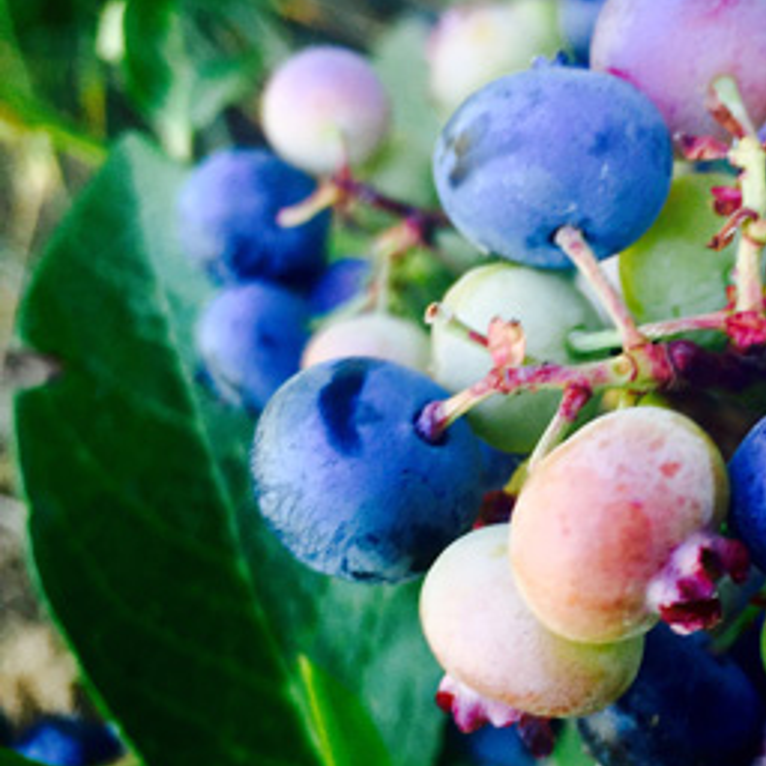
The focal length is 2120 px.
What's the distance between the green leaf @ 187,531 and the whitish unripe berry @ 513,638?
a: 4 inches
b: 2 inches
c: 8 inches
Answer:
b
Which one is less deep in the scene, the green leaf @ 187,531 or the whitish unripe berry @ 513,638?
a: the whitish unripe berry
b: the green leaf
Answer:
a
